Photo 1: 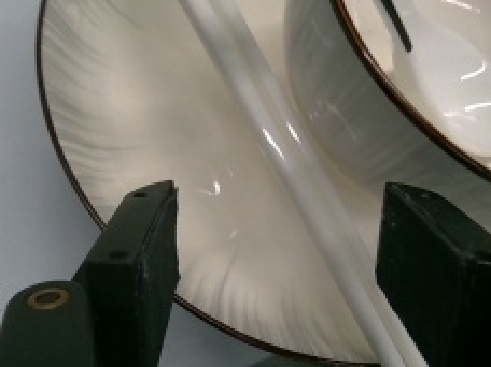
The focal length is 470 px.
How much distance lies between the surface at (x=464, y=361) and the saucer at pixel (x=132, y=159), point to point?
Roughly 10.6 cm in a straight line.
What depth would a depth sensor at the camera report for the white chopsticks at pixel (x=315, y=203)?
The white chopsticks at pixel (x=315, y=203) sits about 12.6 cm away.
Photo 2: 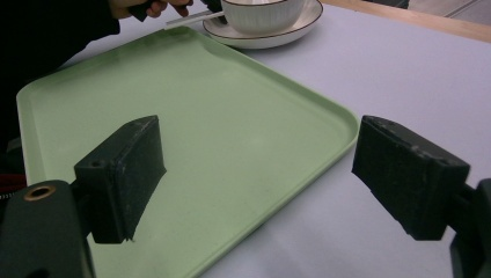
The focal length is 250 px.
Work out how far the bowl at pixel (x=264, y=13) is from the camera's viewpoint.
Depth: 31.6 cm.
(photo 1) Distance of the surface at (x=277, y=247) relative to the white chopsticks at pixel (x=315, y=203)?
It comes to 2.5 cm.
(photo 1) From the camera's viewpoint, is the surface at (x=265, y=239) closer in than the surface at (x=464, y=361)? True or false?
false
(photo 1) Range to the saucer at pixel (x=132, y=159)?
Roughly 14.4 cm.
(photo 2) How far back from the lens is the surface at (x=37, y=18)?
The surface at (x=37, y=18) sits about 33.0 cm away.
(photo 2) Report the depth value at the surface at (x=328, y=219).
The surface at (x=328, y=219) sits about 17.9 cm away.
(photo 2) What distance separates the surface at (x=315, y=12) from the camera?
It's roughly 37.3 cm from the lens.
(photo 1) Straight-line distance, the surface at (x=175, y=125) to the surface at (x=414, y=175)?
About 8.3 cm.
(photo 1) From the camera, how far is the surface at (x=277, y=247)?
Maybe 14.4 cm.
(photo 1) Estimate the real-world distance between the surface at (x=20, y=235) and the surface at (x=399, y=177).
About 10.8 cm, straight-line.
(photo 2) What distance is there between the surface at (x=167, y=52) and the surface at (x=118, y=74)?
Approximately 8.0 cm.
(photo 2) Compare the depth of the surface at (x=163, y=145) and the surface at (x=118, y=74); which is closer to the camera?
The surface at (x=163, y=145) is nearer the lens.
